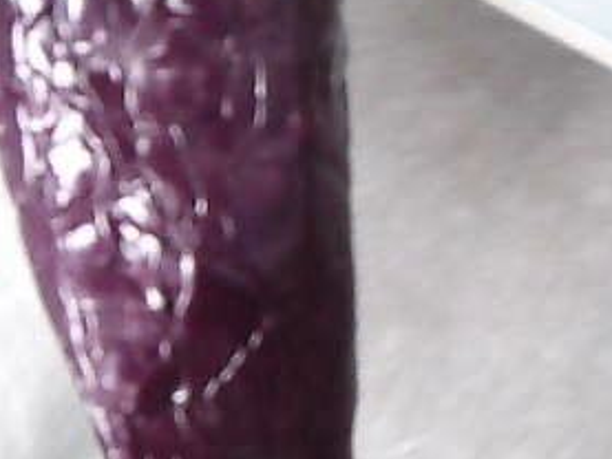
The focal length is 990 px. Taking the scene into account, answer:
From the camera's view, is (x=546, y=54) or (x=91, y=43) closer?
(x=91, y=43)

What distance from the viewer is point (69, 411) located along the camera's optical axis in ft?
1.132

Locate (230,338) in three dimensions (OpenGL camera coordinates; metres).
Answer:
(-0.007, -0.010, -0.093)

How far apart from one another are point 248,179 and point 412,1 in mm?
213

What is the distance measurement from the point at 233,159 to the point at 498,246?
0.171m

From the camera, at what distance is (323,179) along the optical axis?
0.293ft

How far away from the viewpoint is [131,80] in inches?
3.33

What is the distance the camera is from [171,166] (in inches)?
3.42

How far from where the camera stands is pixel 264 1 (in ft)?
0.271

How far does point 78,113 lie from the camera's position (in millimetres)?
87

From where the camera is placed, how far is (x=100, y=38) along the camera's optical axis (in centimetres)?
8.4

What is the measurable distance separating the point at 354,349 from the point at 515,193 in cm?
15.6

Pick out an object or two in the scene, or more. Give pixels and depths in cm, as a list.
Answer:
- eggplant (171, 168): 8.7 cm

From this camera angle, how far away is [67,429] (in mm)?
343

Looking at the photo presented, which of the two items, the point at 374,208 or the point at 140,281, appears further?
the point at 374,208

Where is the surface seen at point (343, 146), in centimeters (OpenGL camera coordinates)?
(0.3, 0.7, -9.1)

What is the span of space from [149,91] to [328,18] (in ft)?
0.054

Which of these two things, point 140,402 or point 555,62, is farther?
point 555,62
